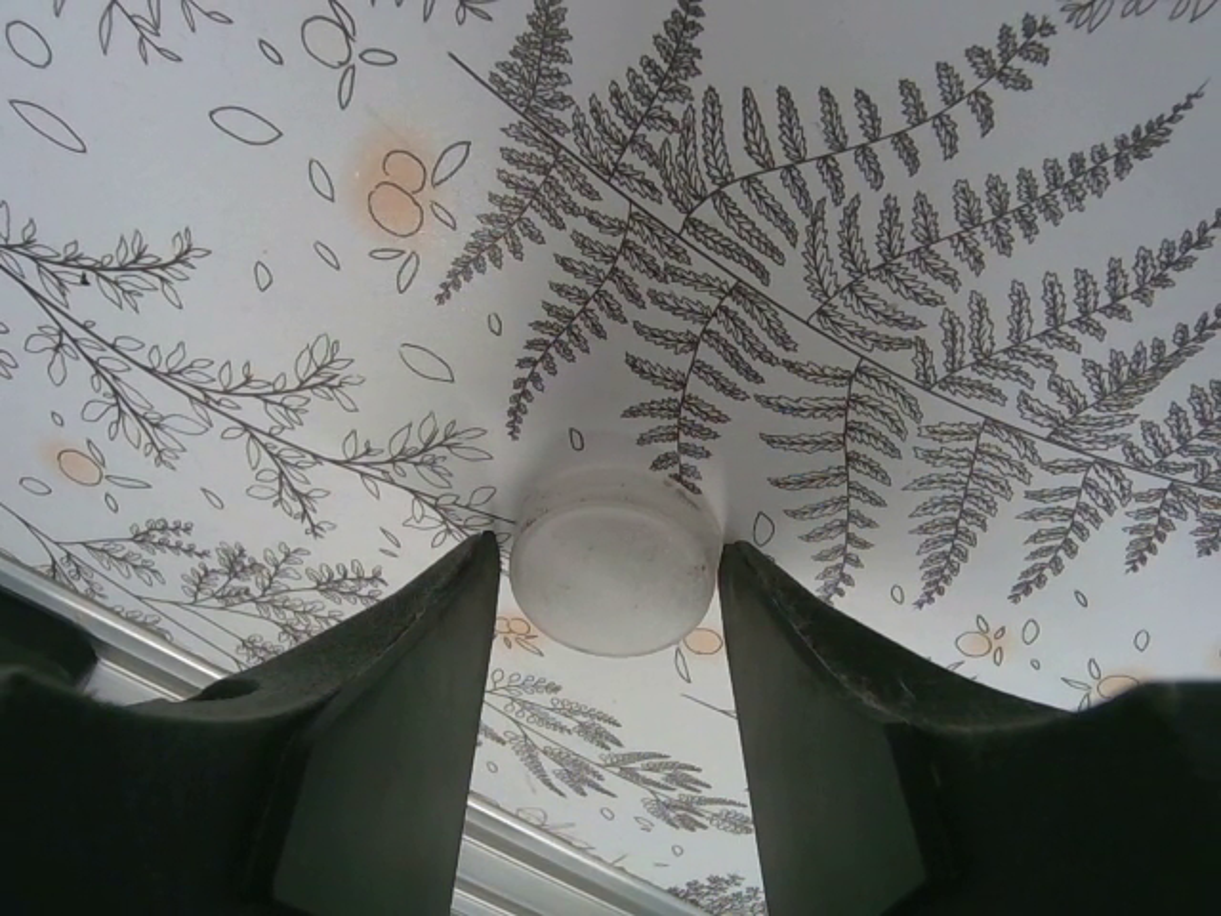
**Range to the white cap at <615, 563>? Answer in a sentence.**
The depth of the white cap at <615, 563> is 136 mm.

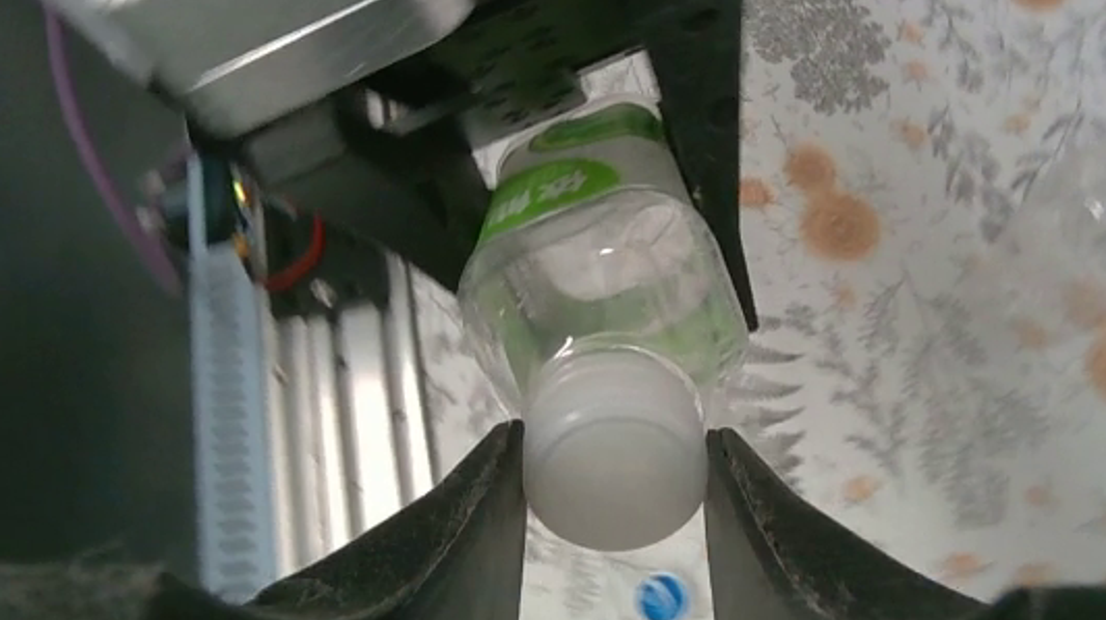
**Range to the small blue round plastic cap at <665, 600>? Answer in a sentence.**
The depth of the small blue round plastic cap at <665, 600> is 412 mm.

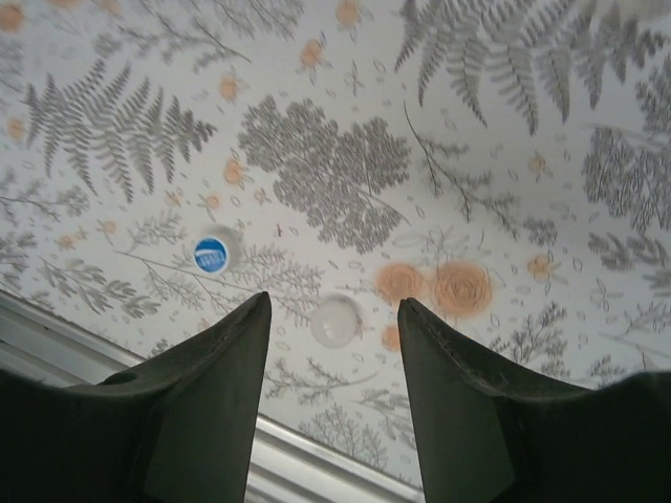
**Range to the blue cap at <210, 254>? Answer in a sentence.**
The depth of the blue cap at <210, 254> is 290 mm.

